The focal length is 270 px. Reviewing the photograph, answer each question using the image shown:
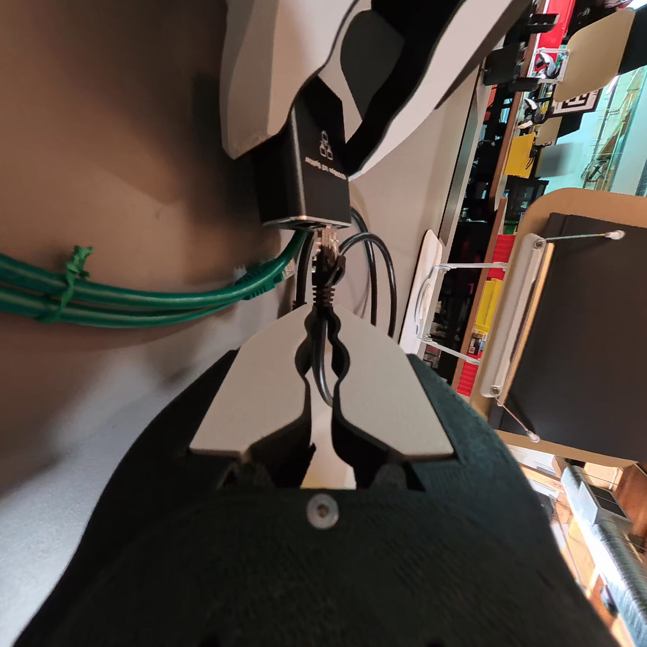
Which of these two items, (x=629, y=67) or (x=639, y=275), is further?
(x=629, y=67)

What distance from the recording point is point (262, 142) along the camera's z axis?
0.100m

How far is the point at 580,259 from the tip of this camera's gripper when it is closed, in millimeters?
371

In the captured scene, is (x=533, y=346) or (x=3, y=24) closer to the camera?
(x=3, y=24)

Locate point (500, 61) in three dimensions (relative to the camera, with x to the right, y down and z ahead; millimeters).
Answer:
(313, -462, 479)

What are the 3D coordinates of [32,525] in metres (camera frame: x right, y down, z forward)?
(-0.095, 0.066, 0.089)

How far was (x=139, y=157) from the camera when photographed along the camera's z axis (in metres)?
0.091

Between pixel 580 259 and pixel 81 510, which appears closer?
pixel 81 510

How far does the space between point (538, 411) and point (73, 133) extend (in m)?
0.488

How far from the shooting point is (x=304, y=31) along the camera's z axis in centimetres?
7.2

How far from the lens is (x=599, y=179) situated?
466.0 centimetres

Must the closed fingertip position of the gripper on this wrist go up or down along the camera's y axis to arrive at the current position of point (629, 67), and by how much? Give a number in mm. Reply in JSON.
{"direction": "up", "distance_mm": 1153}

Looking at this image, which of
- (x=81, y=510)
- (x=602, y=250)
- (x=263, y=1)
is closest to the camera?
(x=263, y=1)

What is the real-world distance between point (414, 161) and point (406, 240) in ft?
0.291

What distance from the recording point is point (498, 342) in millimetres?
356

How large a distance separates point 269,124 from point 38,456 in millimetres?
130

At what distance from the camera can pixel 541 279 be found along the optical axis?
1.104 ft

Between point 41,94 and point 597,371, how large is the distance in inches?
20.49

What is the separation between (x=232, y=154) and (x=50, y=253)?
6.5cm

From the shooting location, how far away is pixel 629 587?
268.1cm

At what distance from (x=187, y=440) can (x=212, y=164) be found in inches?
4.17

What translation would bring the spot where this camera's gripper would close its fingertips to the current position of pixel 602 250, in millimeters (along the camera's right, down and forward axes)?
(337, -81, 182)

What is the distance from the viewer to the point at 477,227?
66.88 inches

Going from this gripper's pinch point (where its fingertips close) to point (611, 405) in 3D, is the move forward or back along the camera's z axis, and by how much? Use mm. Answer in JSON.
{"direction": "forward", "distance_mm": 206}

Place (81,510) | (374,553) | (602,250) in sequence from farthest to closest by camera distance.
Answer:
(602,250) > (81,510) > (374,553)

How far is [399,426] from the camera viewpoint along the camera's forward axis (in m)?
0.071

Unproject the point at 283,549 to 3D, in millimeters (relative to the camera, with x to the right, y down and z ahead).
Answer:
(-7, 38, 45)
